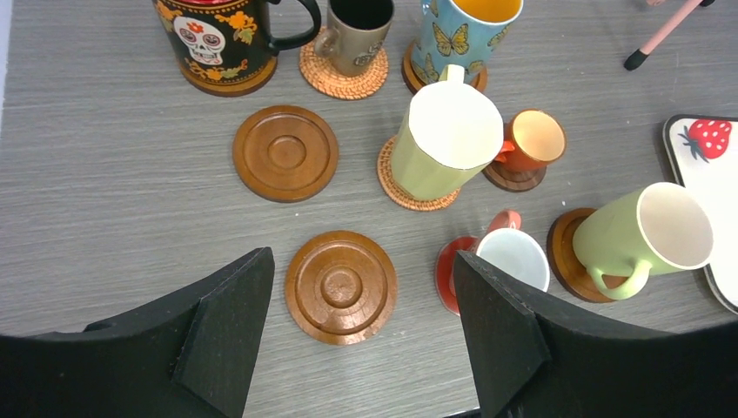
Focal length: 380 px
Rotate this image 180 degrees: would the dark mug at pixel (226, 47) then appear higher than the pale green mug at pixel (644, 239)?
no
Suppose the dark mug at pixel (226, 47) and the pale green mug at pixel (644, 239) swapped positions. From the camera's view, which side of the dark mug at pixel (226, 47) would the pale green mug at pixel (644, 239) sit on, right or left?
left
If the pale green mug at pixel (644, 239) had been mistakenly moved to exactly where the dark mug at pixel (226, 47) is, which way would it need to go back in the image, left or right?
right
With pixel rows counted downward from the top edge, which has the larger row number, the pale green mug at pixel (644, 239) or the dark mug at pixel (226, 47)?
the pale green mug
